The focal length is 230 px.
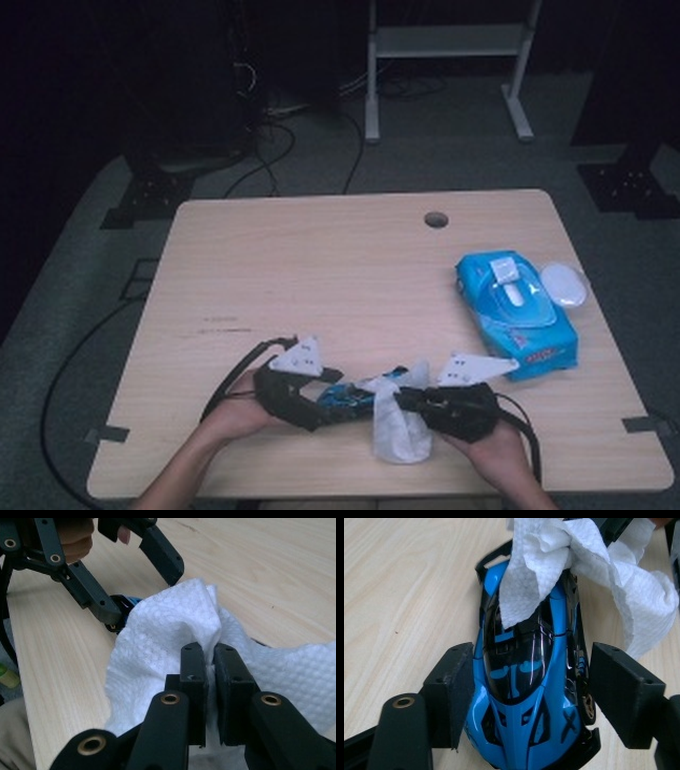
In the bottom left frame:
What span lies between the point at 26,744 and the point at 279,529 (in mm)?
400

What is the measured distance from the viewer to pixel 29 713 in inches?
7.24

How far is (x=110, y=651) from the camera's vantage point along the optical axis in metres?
0.21

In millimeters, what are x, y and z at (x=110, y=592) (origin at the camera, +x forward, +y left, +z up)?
(271, 65, 58)

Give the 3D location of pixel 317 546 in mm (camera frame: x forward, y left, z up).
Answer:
(255, -170, 111)

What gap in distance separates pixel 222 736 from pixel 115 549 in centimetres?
32.7

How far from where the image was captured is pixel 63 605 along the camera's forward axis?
271 mm

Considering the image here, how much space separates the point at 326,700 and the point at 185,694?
0.07m

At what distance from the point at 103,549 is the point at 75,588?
9.08 inches

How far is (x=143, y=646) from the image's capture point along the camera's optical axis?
116 millimetres

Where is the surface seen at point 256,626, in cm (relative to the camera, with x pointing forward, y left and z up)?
(19.5, -7.6, 1.5)

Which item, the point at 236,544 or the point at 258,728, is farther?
the point at 236,544

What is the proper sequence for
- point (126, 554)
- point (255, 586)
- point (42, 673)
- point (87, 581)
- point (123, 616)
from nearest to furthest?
1. point (87, 581)
2. point (123, 616)
3. point (42, 673)
4. point (255, 586)
5. point (126, 554)

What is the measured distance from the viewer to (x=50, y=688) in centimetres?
19.5

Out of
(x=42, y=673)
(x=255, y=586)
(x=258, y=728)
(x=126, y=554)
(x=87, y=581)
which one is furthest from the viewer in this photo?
(x=126, y=554)

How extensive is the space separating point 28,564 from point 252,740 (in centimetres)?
15.0

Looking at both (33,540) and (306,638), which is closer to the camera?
(33,540)

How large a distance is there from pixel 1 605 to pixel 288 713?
313mm

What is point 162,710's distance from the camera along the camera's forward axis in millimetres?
64

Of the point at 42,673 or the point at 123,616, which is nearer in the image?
the point at 123,616

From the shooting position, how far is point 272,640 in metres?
0.18

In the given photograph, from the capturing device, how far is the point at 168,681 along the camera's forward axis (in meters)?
0.08

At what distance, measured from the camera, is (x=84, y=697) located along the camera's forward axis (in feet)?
0.60
